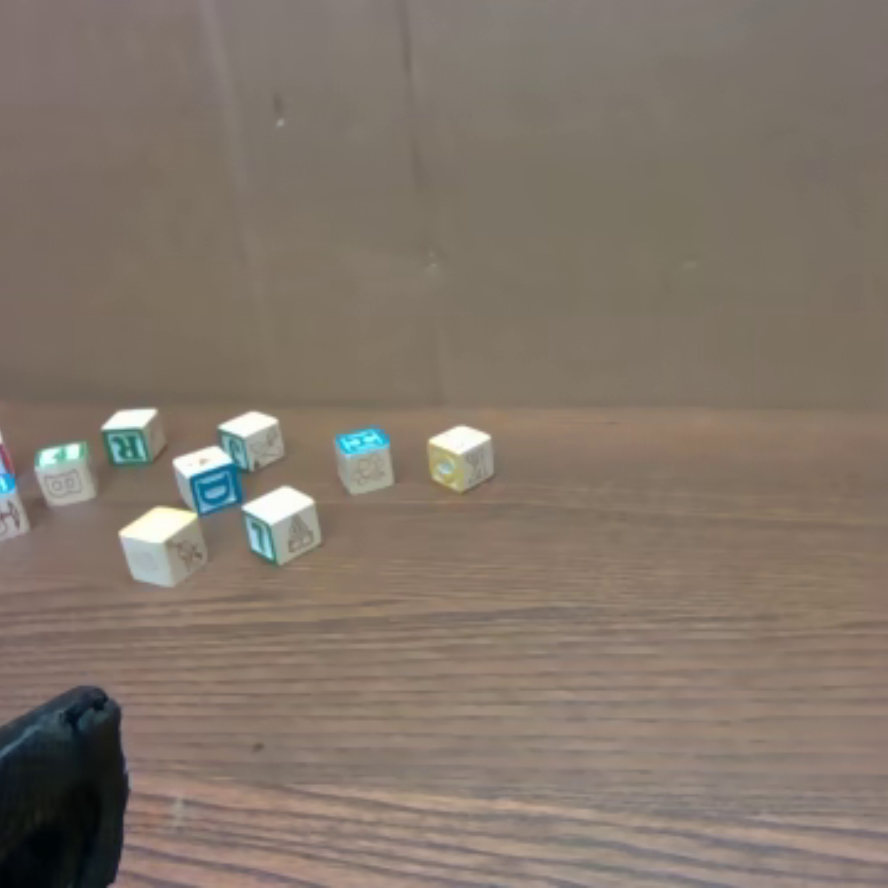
1. Along the approach direction, how far is the wooden cube @ (161,541) past the fingertips, in mm? A rough figure will do.
295mm
2. How far does the wooden cube @ (161,541) sit to either side of the jaws, in mm? A rough figure will do.
206mm left
